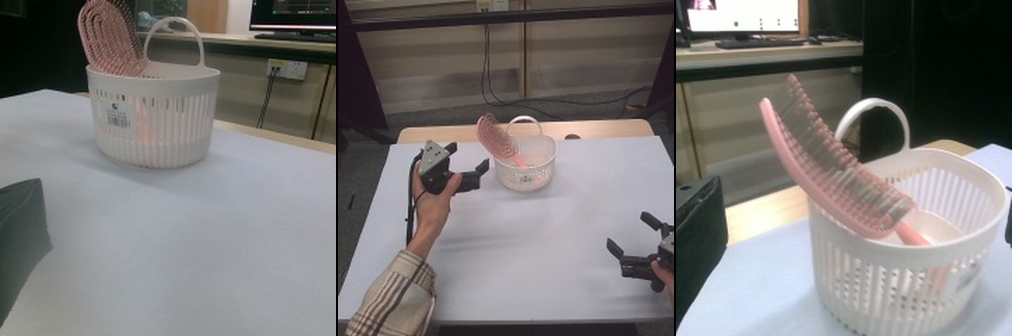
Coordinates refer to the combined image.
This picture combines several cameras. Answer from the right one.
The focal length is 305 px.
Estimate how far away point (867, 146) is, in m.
1.541
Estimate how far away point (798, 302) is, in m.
0.255
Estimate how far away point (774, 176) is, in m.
1.691
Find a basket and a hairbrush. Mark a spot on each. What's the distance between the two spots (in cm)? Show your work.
Basket: at (910, 249), depth: about 17.4 cm
Hairbrush: at (833, 168), depth: about 17.2 cm
Gap across the image: about 6.4 cm
Depth gap = 17.4 - 17.2 = 0.2 cm
Straight-line distance = sqrt(gap across the image^2 + depth gap^2) = sqrt(6.4^2 + 0.2^2) = 6.4 cm
